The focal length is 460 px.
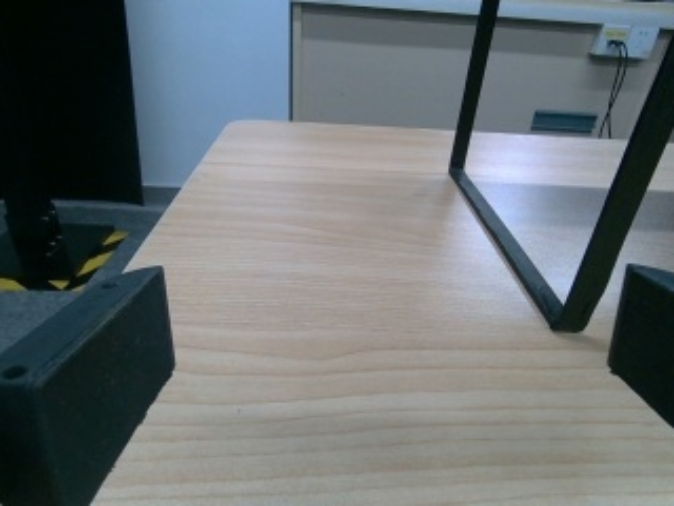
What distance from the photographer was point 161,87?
1.496 meters

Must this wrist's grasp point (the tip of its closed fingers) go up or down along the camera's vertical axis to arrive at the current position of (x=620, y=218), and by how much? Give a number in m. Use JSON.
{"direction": "up", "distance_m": 0.024}

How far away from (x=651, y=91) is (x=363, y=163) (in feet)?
1.024

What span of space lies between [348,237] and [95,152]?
1495mm

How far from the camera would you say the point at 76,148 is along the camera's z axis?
1.539 meters

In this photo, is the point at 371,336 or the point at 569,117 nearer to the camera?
the point at 371,336

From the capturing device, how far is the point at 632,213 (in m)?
0.214

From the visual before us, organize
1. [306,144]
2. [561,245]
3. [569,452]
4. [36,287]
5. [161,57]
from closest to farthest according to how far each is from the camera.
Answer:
[569,452]
[561,245]
[306,144]
[36,287]
[161,57]

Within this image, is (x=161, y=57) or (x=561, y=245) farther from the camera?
(x=161, y=57)

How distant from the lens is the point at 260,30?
4.583ft

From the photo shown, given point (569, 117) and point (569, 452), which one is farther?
point (569, 117)

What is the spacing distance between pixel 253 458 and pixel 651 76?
1719mm

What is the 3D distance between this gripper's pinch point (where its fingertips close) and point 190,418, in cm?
12.1

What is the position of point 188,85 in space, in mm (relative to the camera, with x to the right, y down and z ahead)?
(-484, -545, 1487)

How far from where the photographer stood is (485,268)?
0.309m

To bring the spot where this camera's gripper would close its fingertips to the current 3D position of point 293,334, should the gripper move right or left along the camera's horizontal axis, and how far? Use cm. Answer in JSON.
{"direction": "left", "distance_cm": 3.3}

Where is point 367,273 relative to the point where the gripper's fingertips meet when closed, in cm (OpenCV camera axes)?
(1.0, 0.5, 18.2)

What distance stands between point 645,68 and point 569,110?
0.788 ft

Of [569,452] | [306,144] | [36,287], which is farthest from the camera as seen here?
[36,287]

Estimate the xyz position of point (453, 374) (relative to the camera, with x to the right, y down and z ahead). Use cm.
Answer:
(5.7, 5.9, 22.1)

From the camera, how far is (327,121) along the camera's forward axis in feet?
4.989

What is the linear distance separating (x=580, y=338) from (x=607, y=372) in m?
0.026

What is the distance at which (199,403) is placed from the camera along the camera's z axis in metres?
0.197

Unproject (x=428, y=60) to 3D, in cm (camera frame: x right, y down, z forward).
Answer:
(28.4, -59.9, 141.5)

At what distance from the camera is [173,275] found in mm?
283

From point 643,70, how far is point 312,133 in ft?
4.456

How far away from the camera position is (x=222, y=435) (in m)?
0.184
